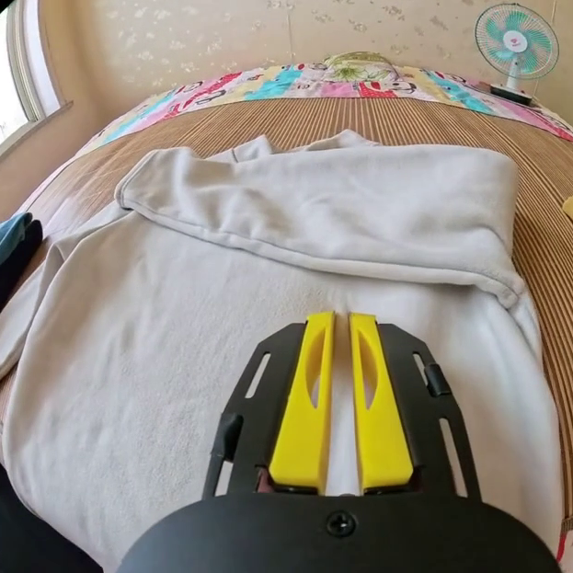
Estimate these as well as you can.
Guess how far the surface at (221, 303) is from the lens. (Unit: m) roughly 0.182 metres
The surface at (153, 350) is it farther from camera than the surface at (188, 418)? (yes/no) yes
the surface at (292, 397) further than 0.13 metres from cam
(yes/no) no
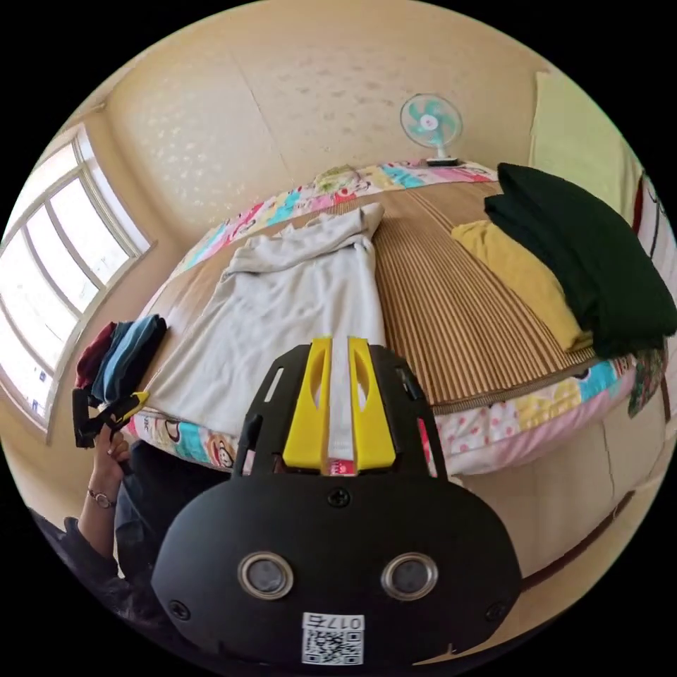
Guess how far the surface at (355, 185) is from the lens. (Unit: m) roughly 0.759 metres
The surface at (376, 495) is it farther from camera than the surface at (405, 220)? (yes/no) no
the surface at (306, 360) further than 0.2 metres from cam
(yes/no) no
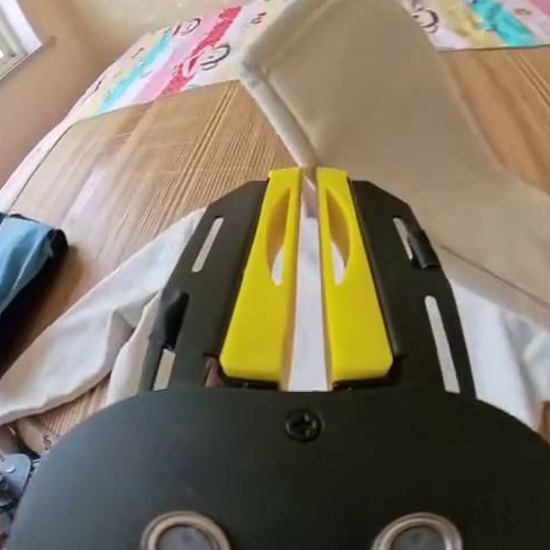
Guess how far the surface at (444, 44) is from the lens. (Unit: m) roughly 0.487 metres
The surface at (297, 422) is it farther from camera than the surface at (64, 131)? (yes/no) no
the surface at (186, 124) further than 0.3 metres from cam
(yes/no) yes
